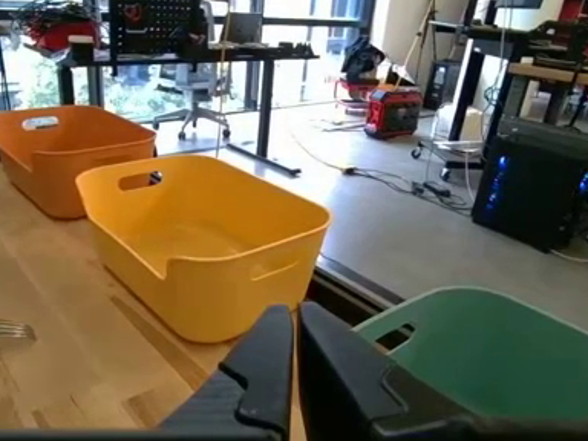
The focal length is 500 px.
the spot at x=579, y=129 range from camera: 3.06 m
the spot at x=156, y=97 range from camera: 3.79 m
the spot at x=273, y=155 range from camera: 3.83 m
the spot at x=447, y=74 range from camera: 5.67 m
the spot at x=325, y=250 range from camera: 2.47 m
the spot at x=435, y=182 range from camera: 3.57 m
